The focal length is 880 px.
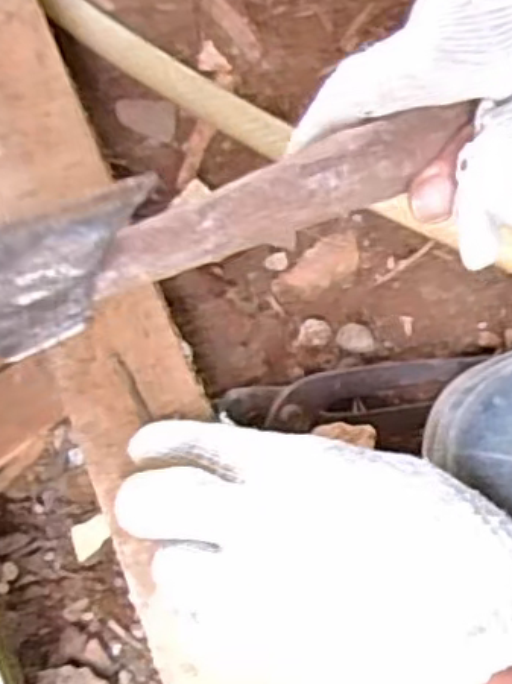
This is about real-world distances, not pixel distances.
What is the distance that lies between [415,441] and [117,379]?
0.143 metres

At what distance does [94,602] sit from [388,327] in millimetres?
189

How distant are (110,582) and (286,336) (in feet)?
0.462

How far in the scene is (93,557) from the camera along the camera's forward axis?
391mm

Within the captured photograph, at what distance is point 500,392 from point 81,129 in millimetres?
230

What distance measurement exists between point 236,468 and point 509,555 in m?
0.104

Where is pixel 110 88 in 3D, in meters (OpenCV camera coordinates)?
(-0.079, -0.138, 0.490)

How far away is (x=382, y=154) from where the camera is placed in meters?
0.284

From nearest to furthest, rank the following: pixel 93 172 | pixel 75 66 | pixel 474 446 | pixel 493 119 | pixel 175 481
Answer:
pixel 493 119, pixel 175 481, pixel 474 446, pixel 93 172, pixel 75 66

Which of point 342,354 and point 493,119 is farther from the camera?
point 342,354

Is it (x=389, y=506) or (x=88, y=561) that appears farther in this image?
(x=88, y=561)

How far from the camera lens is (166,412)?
0.374 meters

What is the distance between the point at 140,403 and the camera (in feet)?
1.233

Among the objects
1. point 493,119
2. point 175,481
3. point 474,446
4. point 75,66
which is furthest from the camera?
point 75,66

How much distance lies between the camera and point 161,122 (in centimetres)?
48.3

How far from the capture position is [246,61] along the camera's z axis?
1.643ft

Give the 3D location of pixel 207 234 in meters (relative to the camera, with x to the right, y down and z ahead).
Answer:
(-0.014, -0.032, 0.268)

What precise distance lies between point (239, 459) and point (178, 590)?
0.176 feet

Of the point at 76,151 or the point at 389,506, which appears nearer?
the point at 389,506

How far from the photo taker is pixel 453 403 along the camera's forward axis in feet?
1.244

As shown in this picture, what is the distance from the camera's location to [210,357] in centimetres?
41.7

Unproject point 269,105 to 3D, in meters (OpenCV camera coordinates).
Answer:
(0.008, -0.131, 0.495)

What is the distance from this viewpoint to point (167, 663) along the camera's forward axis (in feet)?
1.109
